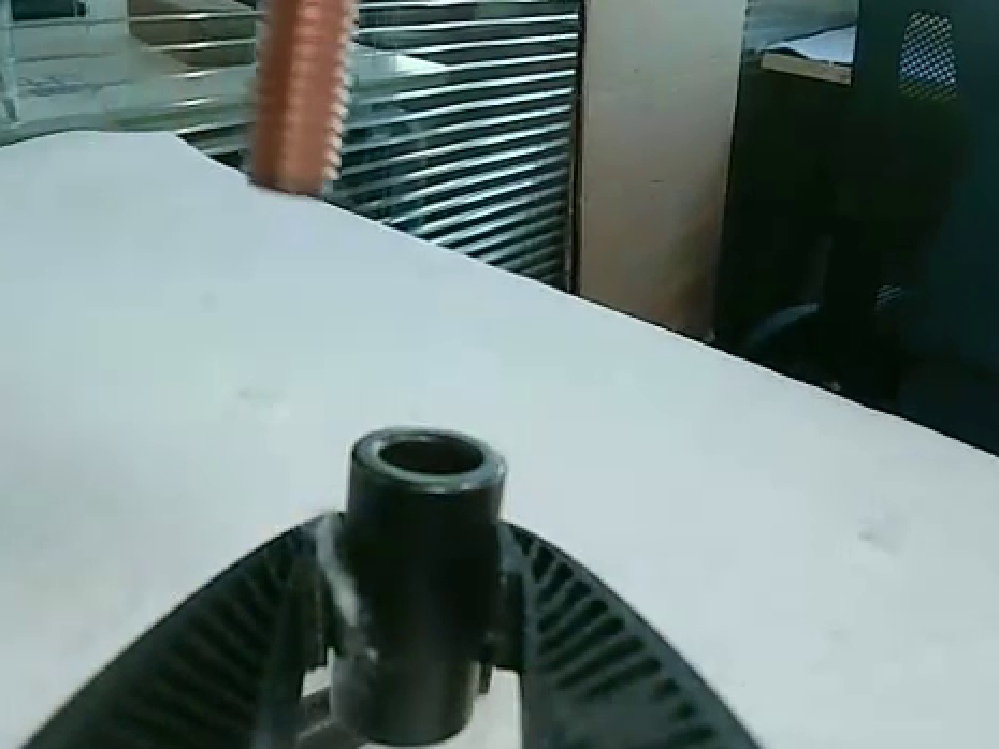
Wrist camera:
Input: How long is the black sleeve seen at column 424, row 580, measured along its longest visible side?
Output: 0.042 meters
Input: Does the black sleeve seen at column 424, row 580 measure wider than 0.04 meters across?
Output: nope
